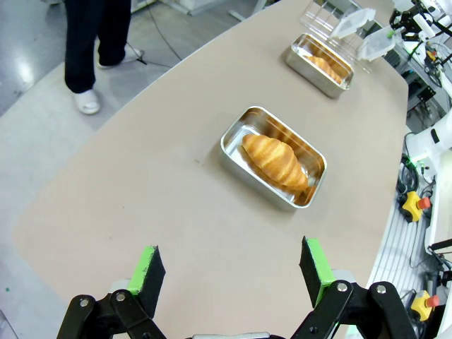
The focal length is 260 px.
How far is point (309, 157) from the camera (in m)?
0.459
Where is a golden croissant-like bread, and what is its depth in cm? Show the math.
Position in the image: (269, 153)
Edge pixels: (251, 134), (305, 188)
Size in the image = √((305 - 251)² + (188 - 134)²) = 76 px
Real size ≈ 14.0 cm
Depth = focal length × real size / size in the image = 260 × 14.0 / 76 = 47.9 cm
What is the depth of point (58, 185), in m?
0.353
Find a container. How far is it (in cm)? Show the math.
Position in the image: (258, 121)
Edge pixels: (230, 126), (316, 193)
Size in the image = √((316 - 230)² + (193 - 126)²) = 109 px
Real size ≈ 19.0 cm
Depth = focal length × real size / size in the image = 260 × 19.0 / 109 = 45.3 cm
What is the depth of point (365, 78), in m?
0.714
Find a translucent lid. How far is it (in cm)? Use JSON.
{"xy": [378, 42], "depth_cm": 65.4}
